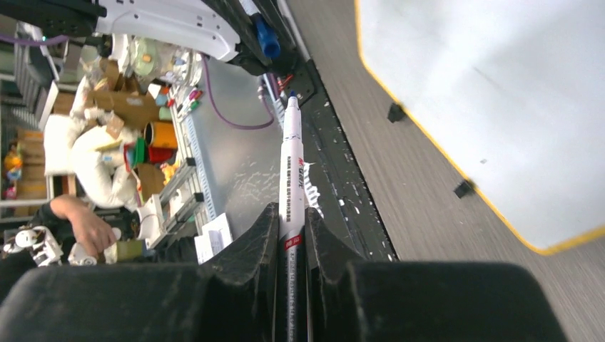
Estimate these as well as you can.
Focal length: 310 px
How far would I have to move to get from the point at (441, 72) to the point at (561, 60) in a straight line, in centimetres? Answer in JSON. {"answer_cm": 12.6}
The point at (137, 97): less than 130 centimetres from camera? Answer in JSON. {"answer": false}
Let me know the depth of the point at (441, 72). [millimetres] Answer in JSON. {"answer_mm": 298}
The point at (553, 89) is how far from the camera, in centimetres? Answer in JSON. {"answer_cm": 19.3}
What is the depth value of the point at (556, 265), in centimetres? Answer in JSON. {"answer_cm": 32.8}
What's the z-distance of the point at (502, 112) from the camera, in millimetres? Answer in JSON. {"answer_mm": 251}
